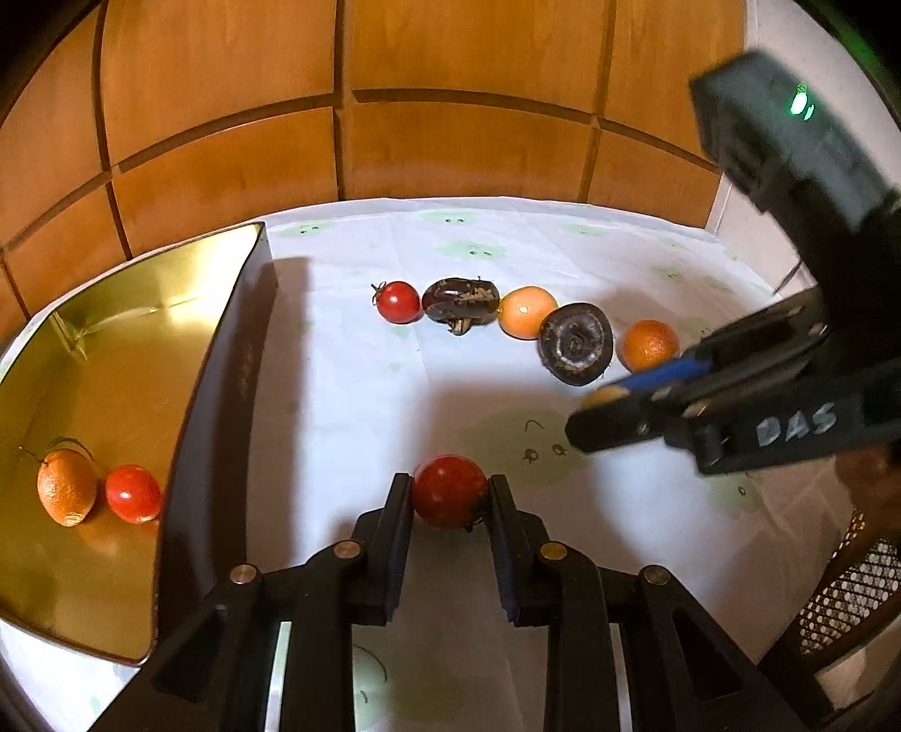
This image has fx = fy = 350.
For my lab report, what is the width of the red fruit located at (449, 496)?
Answer: roughly 24 mm
